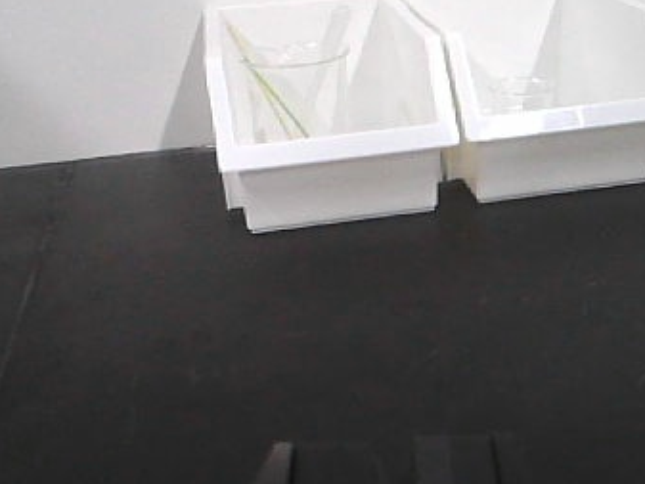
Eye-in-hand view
> What depth does the camera see the spot at 328,242 at (cm)? Just the number.
62.5
> What depth does the camera see the spot at 358,477 at (cm)? Just the number.
10.3
> What depth does the camera see the spot at 362,255 at (cm)? Just the number.
60.1
> What depth does the camera see the spot at 519,454 at (cm)? Just the number.
40.3
> What depth does the camera see the spot at 387,251 at (cm)? Just the number.
60.4
> What depth does the camera see the spot at 54,220 at (cm)? Just the number.
70.6
> How far does the camera sit from the spot at 144,41 (cm)? Just the number.
80.0
